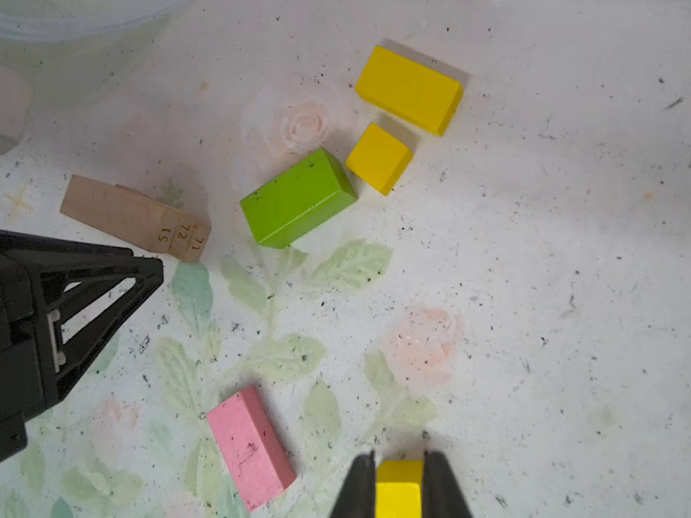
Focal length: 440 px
finger alignment to the yellow cube located at (377, 160) - left: 0.01 m, then up: 0.00 m
finger alignment to the yellow slab located at (407, 89) - right: 0.01 m, then up: 0.04 m
the green bar located at (308, 193) left-right relation to gripper - left
the yellow slab located at (407, 89) forward offset from the fingertips along the tool axis - 0.21 m
